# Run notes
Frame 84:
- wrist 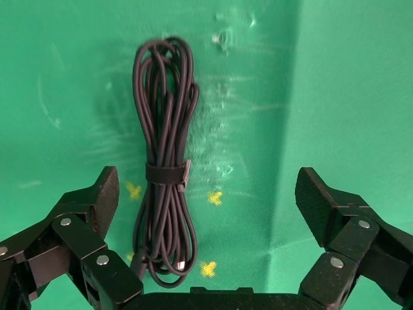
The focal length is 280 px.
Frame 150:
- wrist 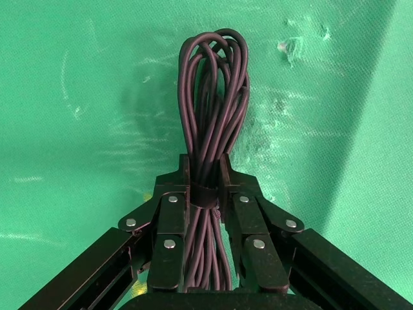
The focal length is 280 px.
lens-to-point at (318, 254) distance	93 mm
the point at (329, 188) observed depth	183 mm
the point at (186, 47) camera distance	150 mm
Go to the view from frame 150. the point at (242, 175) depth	145 mm
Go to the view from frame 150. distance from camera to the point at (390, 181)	182 mm
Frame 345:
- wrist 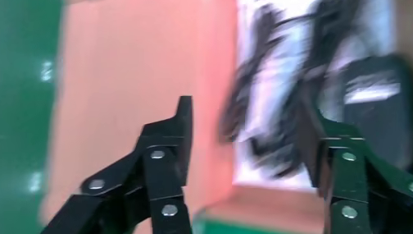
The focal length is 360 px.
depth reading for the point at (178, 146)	126 mm
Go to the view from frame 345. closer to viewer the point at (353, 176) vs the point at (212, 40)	The point at (353, 176)
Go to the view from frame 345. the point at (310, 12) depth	299 mm
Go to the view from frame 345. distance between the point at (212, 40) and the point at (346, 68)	129 mm
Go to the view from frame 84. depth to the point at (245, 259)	229 mm
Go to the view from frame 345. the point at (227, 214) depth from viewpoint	317 mm
